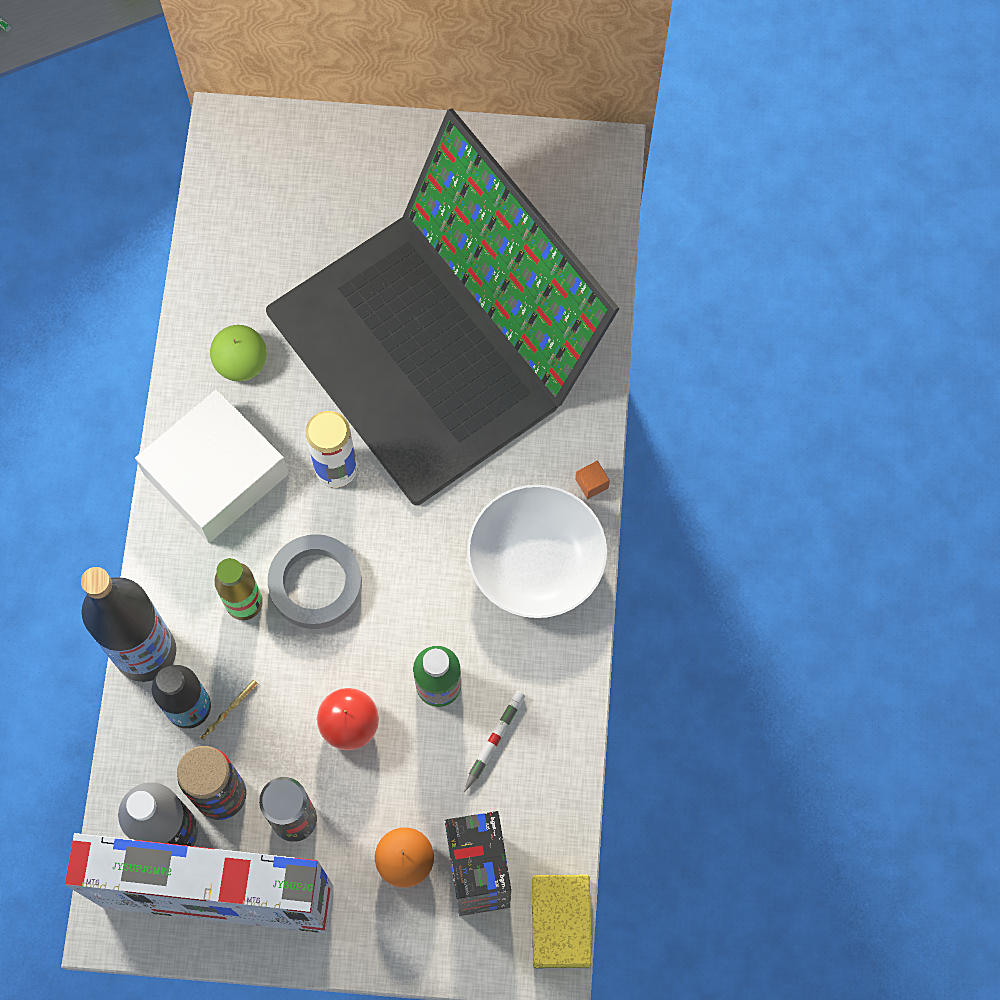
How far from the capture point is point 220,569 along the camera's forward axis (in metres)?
2.168

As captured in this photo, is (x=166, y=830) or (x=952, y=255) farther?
(x=952, y=255)

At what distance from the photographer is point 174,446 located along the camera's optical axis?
7.523ft

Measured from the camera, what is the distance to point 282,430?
2.367m

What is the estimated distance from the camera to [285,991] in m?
2.973

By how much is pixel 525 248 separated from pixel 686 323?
43.61 inches

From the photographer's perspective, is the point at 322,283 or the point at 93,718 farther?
the point at 93,718

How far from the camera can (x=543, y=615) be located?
2.246m

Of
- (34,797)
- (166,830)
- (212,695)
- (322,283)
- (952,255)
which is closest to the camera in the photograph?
(166,830)

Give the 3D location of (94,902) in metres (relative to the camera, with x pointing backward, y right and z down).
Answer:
(-2.119, -0.457, 0.453)

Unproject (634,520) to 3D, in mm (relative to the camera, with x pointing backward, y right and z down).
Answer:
(-3228, 231, 35)

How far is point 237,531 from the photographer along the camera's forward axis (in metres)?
2.323

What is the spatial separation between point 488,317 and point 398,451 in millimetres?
212

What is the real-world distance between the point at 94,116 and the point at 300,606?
5.117 ft

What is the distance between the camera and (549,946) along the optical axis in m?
2.131

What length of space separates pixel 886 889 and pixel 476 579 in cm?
113.7

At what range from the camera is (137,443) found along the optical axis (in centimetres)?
327.2
